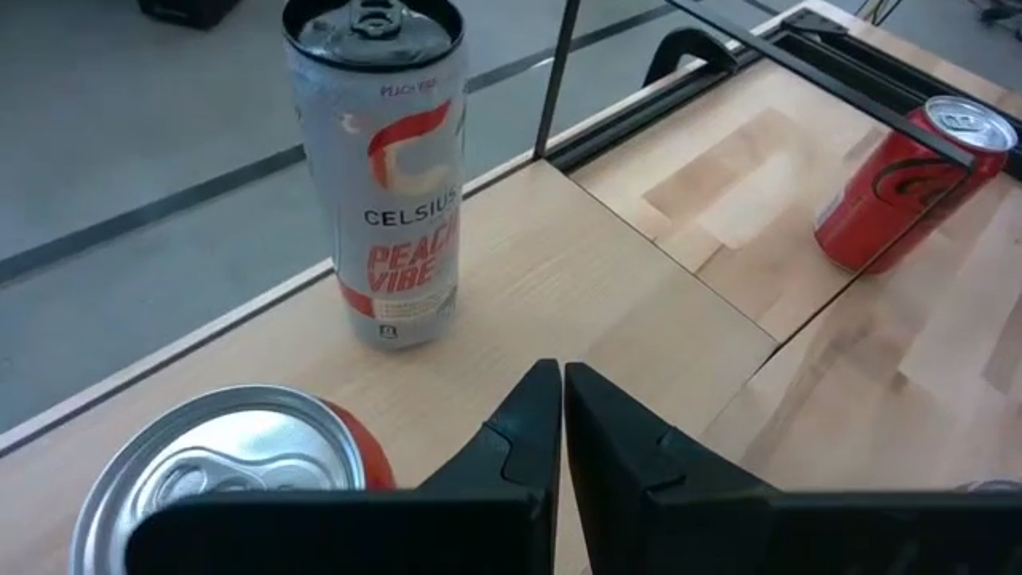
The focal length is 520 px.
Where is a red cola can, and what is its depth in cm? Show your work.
Pixel: (906, 176)
Edge pixels: (877, 149), (946, 218)
Apparent span = √((946 - 877)² + (218 - 149)²) = 98 px
Physical span ≈ 6.4 cm
Distance from the camera = focal length · physical span / apparent span = 520 · 6.4 / 98 = 34.0 cm
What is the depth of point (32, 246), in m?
1.287
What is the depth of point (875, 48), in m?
0.593
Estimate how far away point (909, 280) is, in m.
0.404
